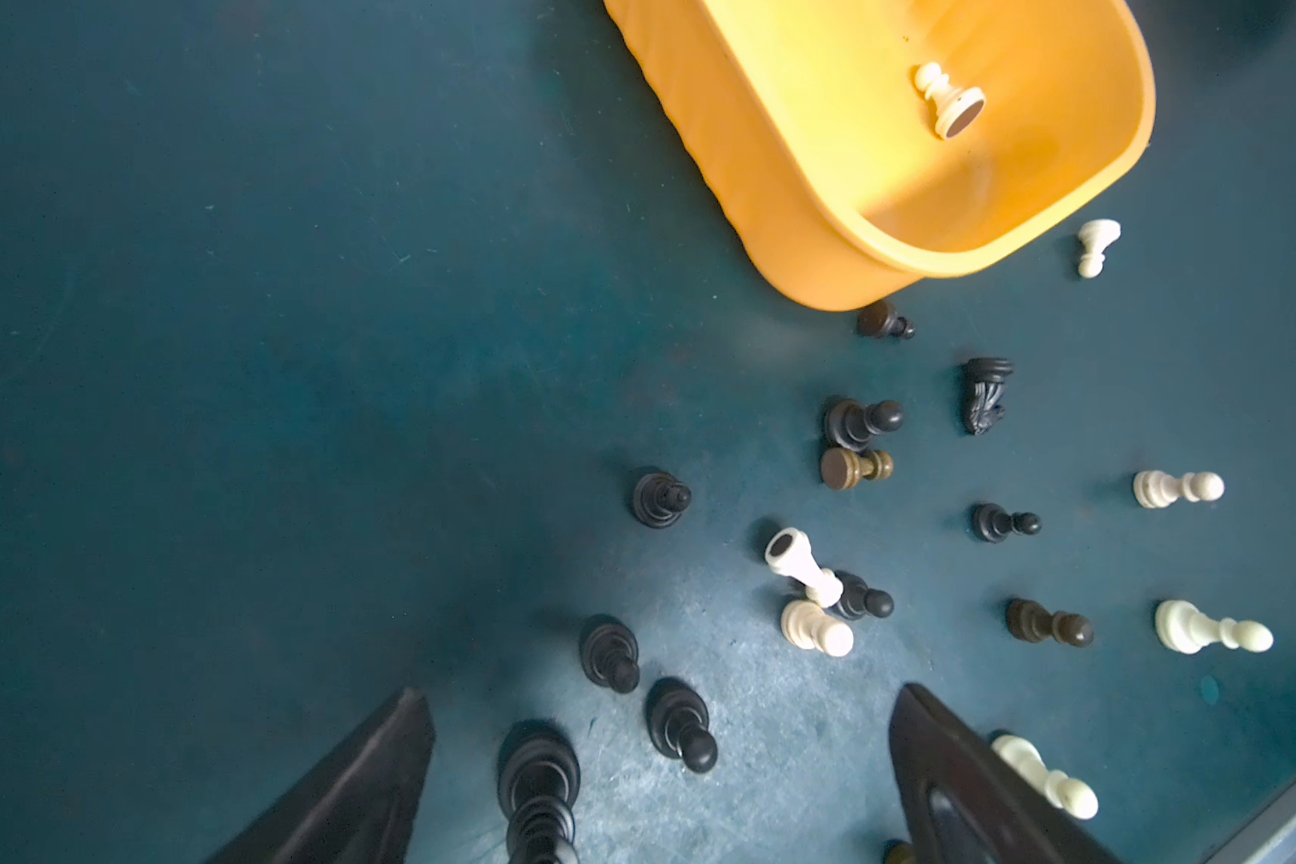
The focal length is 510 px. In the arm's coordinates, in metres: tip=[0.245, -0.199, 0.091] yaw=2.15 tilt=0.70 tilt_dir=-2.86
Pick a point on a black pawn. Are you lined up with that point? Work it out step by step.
Black pawn: at (992, 518)
Spot straight below the gripper: (614, 664)
Gap right in the image ≈ 0.159 m
Gap up in the image ≈ 0.041 m
Image right, in the arm's axes = (cos(yaw), sin(yaw)) = (cos(2.15), sin(2.15)) = (-0.547, 0.837)
Image up, in the arm's axes = (-sin(yaw), cos(yaw)) = (-0.837, -0.547)
Move = gap right × image right + gap up × image up = 0.159 × (-0.547, 0.837) + 0.041 × (-0.837, -0.547) = (-0.121, 0.111) m
Goal = tip + move = (0.245, -0.199) + (-0.121, 0.111) = (0.124, -0.088) m
Distance to move = √((-0.121)² + 0.111²) = 0.164 m
Lined up (within 0.02 m)? 0.164 ≥ 0.02, so no
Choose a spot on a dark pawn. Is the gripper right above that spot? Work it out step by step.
Dark pawn: at (1032, 625)
Spot straight below the gripper: (614, 664)
Gap right in the image ≈ 0.170 m
Gap up in the image ≈ 0.001 m
Image right, in the arm's axes = (cos(yaw), sin(yaw)) = (cos(2.15), sin(2.15)) = (-0.547, 0.837)
Image up, in the arm's axes = (-sin(yaw), cos(yaw)) = (-0.837, -0.547)
Move = gap right × image right + gap up × image up = 0.170 × (-0.547, 0.837) + 0.001 × (-0.837, -0.547) = (-0.094, 0.142) m
Goal = tip + move = (0.245, -0.199) + (-0.094, 0.142) = (0.151, -0.057) m
Distance to move = √((-0.094)² + 0.142²) = 0.170 m
Lined up (within 0.02 m)? 0.170 ≥ 0.02, so no
